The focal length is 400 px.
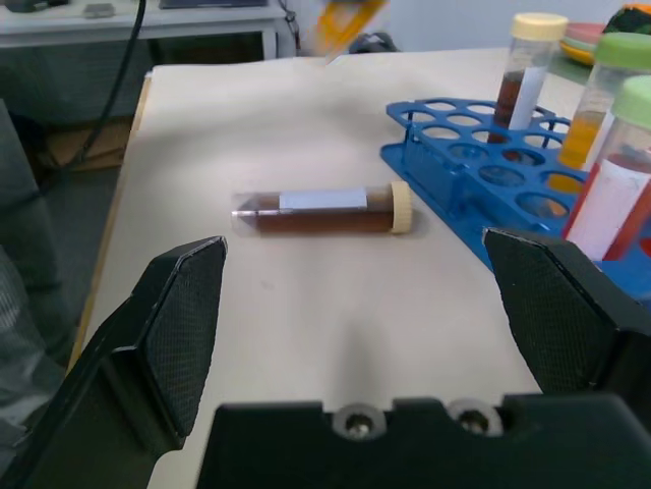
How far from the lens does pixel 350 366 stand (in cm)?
18.5

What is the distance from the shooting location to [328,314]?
210mm

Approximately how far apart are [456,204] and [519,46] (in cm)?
11.6

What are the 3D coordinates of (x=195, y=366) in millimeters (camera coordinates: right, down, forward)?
(-25, 24, 78)

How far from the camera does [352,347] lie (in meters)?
0.193

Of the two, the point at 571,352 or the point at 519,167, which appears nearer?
the point at 571,352

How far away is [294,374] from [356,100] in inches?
14.37

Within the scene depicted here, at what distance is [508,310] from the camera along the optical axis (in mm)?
93

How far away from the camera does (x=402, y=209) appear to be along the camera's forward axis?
0.835 feet

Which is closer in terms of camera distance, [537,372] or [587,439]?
[587,439]

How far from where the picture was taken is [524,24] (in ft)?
0.856

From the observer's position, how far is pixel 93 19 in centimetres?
112.9

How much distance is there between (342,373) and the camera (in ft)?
0.599

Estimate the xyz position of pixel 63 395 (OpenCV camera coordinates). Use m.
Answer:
(-0.035, 0.021, 0.054)

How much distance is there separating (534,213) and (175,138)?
321mm

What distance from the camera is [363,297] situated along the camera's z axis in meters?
0.219

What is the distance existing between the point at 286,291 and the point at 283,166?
149 millimetres

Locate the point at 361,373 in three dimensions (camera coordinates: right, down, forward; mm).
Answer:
(19, 59, 182)

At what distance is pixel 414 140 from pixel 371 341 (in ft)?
0.548

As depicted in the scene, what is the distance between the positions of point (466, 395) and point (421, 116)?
251 millimetres

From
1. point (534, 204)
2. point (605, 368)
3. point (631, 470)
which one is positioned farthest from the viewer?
point (534, 204)

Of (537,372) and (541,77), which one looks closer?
(537,372)

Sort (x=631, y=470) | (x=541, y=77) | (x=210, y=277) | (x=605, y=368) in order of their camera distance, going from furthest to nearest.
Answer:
(x=541, y=77) > (x=210, y=277) > (x=605, y=368) > (x=631, y=470)
